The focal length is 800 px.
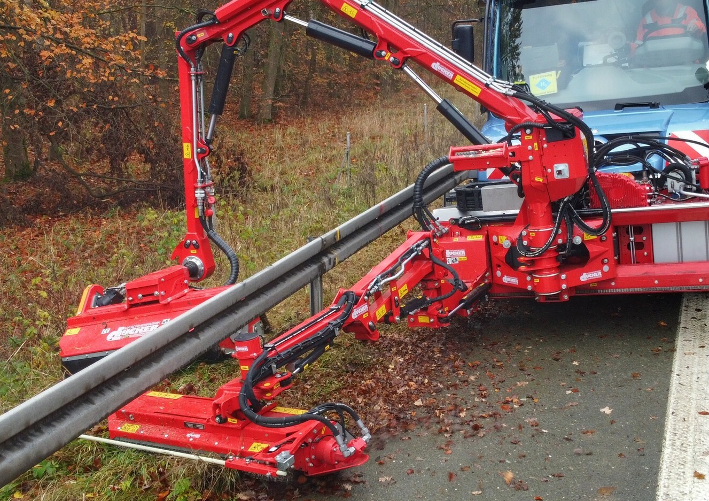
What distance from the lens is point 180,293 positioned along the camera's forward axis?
22.0 feet

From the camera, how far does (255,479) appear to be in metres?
4.26

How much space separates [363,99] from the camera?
102ft

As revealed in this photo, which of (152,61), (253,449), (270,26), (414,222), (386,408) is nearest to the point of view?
(253,449)

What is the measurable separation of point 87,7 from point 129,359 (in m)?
10.9

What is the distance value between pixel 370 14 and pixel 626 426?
3.64m

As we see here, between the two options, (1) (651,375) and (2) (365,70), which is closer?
(1) (651,375)

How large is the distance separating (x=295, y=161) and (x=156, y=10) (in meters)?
5.64

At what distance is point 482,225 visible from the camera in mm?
6211

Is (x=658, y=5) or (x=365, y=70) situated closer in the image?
(x=658, y=5)

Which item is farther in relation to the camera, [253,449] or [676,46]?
[676,46]

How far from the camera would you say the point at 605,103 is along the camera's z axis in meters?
7.89

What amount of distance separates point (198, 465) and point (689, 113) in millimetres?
5615

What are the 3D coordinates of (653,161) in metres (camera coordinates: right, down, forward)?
(2.47, -0.74, 6.82)

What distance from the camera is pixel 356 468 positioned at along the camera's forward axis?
441 cm

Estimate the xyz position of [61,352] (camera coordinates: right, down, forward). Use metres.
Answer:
(-2.29, 0.80, 6.12)

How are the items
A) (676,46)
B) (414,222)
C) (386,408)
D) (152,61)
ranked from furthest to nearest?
1. (152,61)
2. (414,222)
3. (676,46)
4. (386,408)

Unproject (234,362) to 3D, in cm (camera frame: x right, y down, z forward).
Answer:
(-91, 85, 604)

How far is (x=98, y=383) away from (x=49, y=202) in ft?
34.9

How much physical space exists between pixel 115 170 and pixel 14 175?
2.04 metres

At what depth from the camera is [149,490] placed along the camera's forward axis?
4130mm

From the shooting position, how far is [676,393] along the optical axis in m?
5.06

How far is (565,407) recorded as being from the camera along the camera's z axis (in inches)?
196
